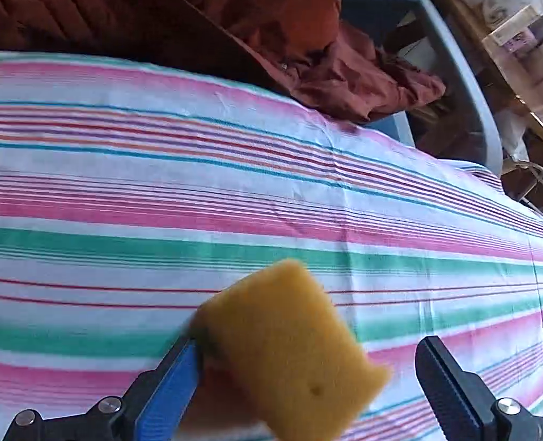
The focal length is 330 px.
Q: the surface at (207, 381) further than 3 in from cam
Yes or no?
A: yes
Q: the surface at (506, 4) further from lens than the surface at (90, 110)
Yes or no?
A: yes
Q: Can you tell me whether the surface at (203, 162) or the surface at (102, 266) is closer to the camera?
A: the surface at (102, 266)
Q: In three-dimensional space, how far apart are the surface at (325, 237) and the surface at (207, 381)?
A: 4.3 in
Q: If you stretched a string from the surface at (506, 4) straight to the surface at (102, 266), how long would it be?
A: 44.0 in
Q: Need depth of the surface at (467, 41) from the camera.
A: 24.9 in
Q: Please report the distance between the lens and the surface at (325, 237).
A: 7.8 in
